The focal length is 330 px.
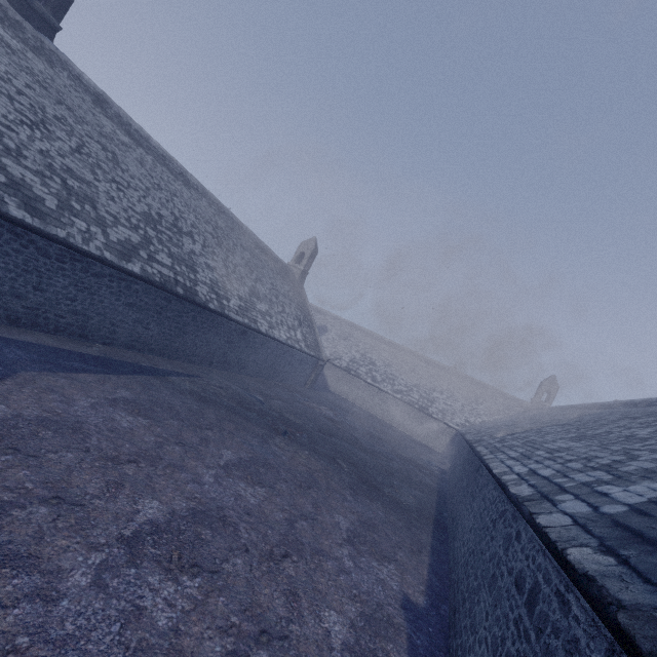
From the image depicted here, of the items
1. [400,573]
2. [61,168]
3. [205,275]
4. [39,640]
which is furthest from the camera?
[205,275]

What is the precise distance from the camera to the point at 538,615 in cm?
343

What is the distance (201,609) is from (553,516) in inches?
177

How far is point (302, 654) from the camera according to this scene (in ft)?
13.6

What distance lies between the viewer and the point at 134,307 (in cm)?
1250

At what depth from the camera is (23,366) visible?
24.9ft

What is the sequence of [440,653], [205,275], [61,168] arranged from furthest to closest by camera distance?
[205,275], [61,168], [440,653]

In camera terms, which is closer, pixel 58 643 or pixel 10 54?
pixel 58 643

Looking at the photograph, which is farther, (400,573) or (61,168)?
(61,168)

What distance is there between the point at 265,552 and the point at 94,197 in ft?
40.9

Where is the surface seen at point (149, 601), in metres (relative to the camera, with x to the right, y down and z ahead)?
(-2.09, 3.18, 3.83)

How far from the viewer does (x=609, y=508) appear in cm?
391

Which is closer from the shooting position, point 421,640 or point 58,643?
point 58,643

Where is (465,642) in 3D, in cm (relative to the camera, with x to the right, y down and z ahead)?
(210, 481, 504)

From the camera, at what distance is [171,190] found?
54.9 ft

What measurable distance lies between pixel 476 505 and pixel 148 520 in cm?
796

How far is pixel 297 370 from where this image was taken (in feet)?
86.7

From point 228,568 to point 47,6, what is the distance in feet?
62.4

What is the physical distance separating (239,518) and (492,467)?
19.9 feet

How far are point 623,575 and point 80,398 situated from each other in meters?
9.37

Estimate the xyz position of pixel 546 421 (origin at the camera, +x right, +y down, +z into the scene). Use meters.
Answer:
(12.92, 5.50, 19.45)

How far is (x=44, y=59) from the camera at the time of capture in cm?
1212

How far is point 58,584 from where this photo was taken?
351 cm
